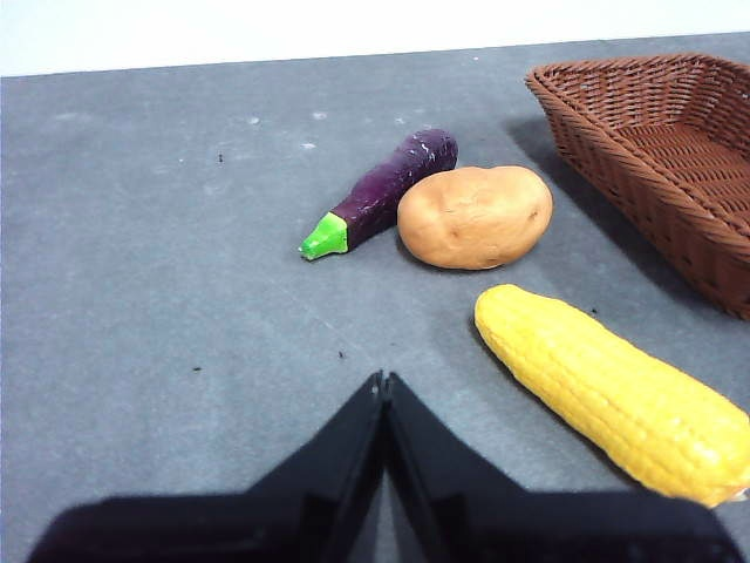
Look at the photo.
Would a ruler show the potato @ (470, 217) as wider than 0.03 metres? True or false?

true

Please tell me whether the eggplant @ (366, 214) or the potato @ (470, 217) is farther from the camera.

eggplant

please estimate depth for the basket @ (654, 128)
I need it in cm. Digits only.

48.6

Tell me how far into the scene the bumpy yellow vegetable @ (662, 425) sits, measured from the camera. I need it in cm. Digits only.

19.9

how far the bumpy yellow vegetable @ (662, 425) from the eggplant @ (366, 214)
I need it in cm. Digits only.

21.1

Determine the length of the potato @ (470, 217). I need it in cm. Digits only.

9.0

